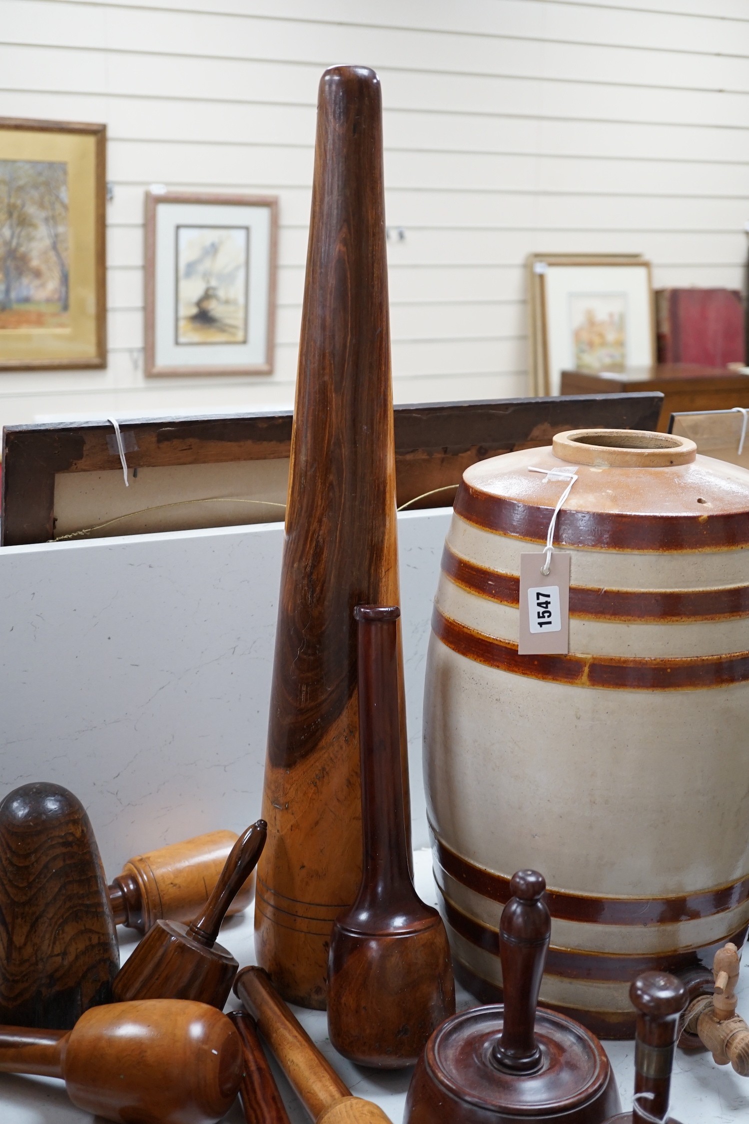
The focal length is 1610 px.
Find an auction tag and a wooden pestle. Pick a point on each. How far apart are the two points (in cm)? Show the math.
Auction tag: pixel (543, 605), depth ≈ 105.7 cm
Wooden pestle: pixel (329, 545), depth ≈ 112.1 cm
Offset across the image ≈ 14.8 cm
Depth offset = 112.1 - 105.7 = 6.4 cm
Straight-line distance = sqrt(offset across the image^2 + depth offset^2) = sqrt(14.8^2 + 6.4^2) = 16.1 cm
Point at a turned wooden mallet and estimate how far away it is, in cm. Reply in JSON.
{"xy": [385, 905], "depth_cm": 108.3}
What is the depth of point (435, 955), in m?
1.074
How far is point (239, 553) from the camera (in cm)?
132.6
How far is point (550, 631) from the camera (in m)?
1.057
